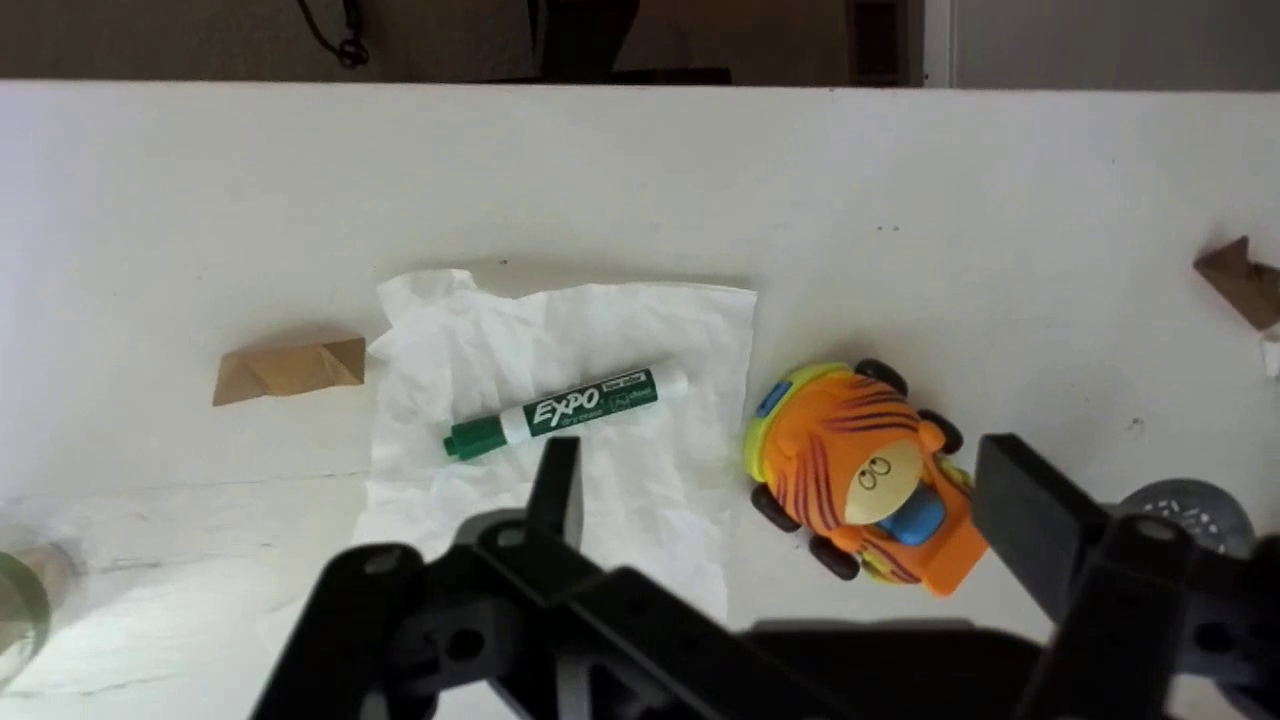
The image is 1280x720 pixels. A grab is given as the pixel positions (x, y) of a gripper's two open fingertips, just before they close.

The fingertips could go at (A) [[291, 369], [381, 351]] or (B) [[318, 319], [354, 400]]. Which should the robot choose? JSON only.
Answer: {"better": "B", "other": "finger_hits_object"}

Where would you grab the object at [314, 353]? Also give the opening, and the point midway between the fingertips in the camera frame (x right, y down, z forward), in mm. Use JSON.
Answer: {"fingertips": [[284, 322], [301, 413]], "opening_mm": 43, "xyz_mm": [-162, 2, 339]}

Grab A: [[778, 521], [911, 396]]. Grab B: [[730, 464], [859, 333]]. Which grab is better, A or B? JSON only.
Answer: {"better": "A", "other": "slips"}

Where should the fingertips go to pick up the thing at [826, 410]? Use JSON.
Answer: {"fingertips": [[787, 532], [930, 416]]}

